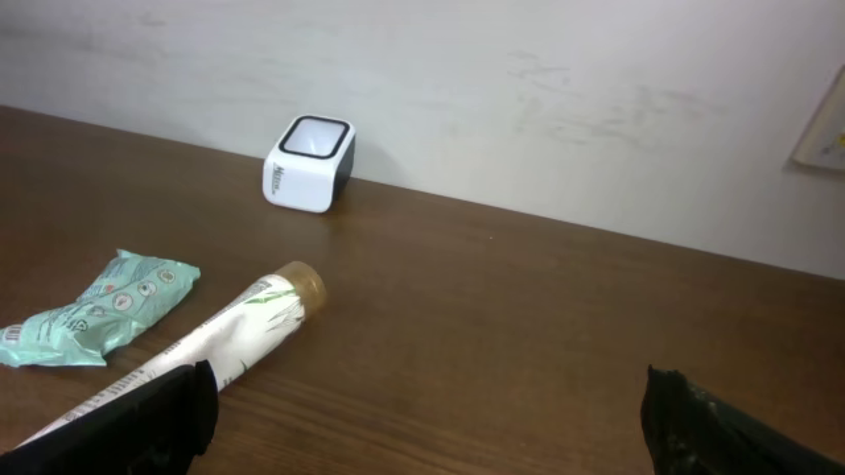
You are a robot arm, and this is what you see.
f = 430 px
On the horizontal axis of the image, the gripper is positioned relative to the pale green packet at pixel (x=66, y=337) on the right.
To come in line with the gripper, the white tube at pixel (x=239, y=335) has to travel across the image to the right.
